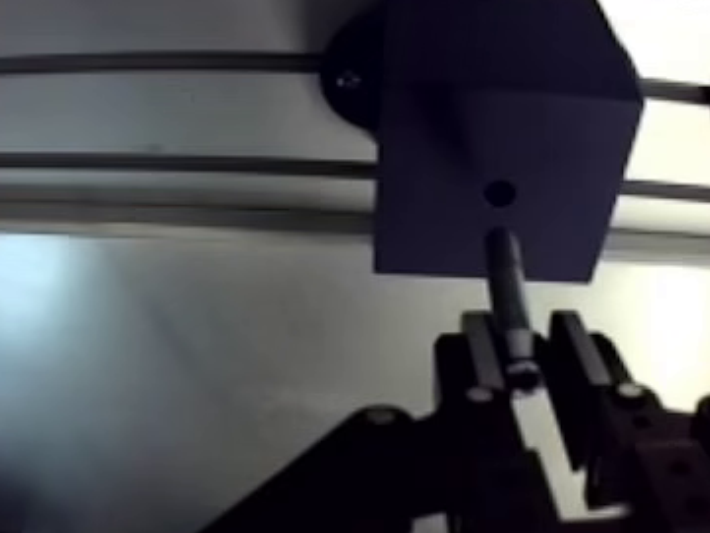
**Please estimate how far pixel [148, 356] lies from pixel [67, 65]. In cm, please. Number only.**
17.3

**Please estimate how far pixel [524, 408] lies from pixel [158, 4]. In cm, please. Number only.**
28.8

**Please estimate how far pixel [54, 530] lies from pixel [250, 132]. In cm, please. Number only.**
46.0

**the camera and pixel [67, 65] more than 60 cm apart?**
No.

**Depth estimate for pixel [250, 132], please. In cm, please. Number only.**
29.9

